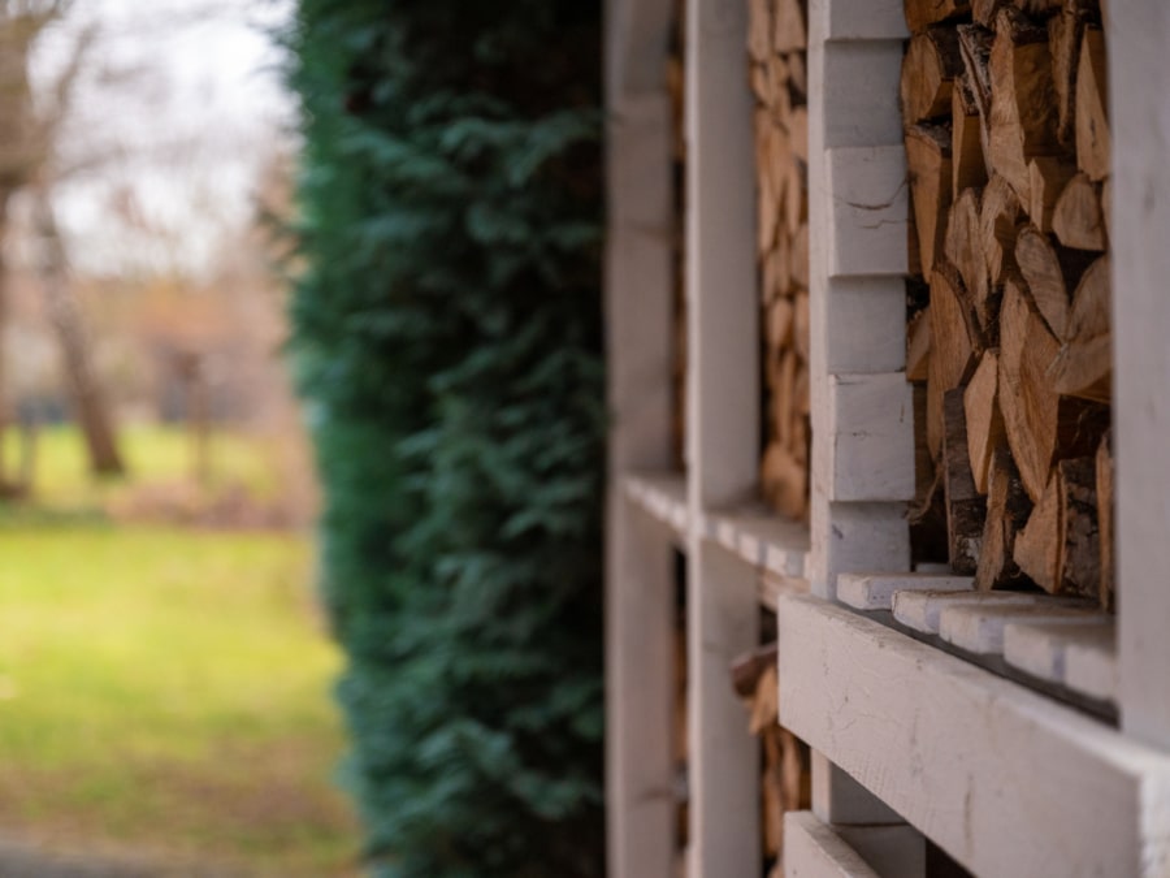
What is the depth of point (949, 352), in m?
2.55
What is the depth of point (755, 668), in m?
3.08
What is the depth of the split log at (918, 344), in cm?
260.3
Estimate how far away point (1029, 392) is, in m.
2.40
